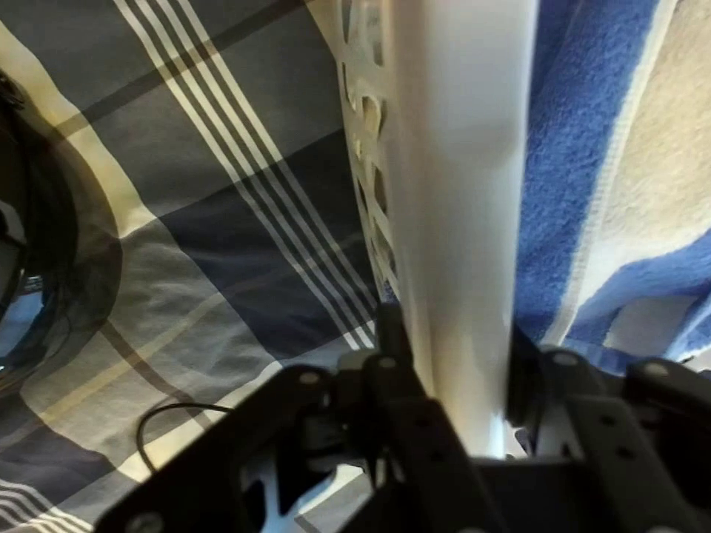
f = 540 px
Prompt: Say the depth of the spot at pixel (338, 298).
Response: roughly 41.5 centimeters

Prompt: please estimate depth for the spot at pixel (78, 414)
Response: roughly 38.9 centimeters

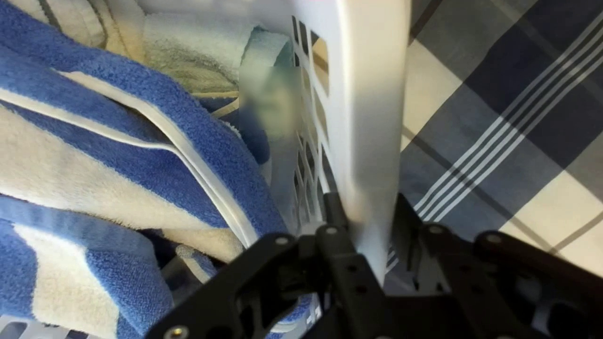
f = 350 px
Prompt: Say the depth of the spot at pixel (527, 212).
Response: roughly 43.2 centimeters

Prompt: please estimate depth for the spot at pixel (347, 61)
Response: roughly 11.4 centimeters

